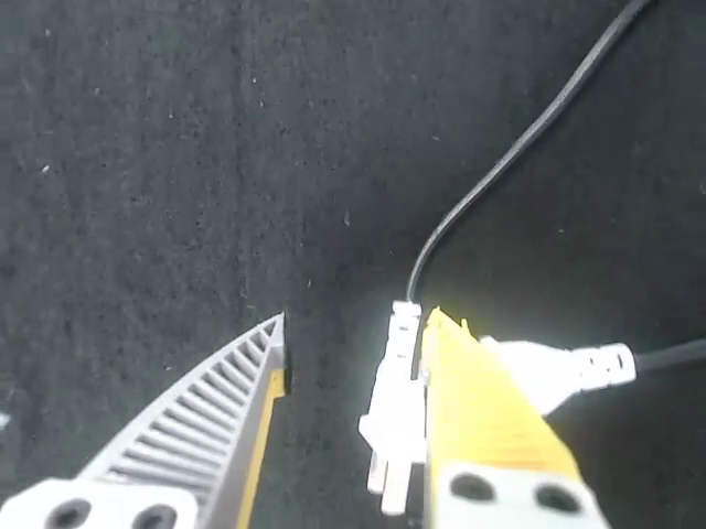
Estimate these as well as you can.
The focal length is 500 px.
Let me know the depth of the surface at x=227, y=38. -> 12.6 centimeters
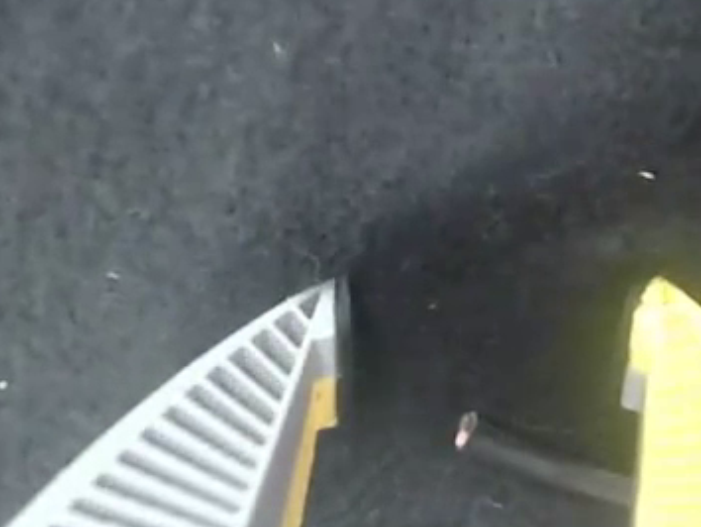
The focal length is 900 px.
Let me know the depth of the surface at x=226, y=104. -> 11.5 centimeters
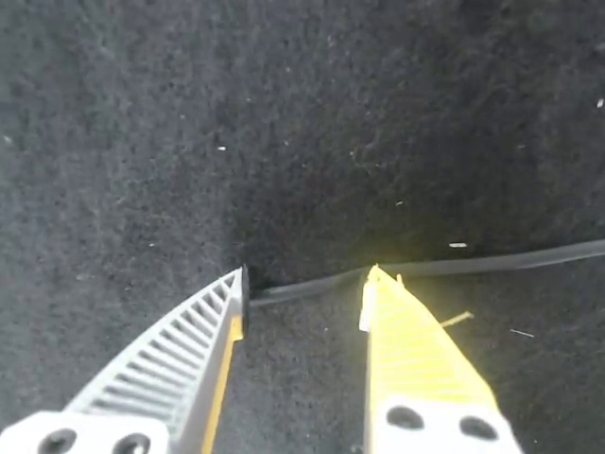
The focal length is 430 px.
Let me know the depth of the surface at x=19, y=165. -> 10.7 centimeters
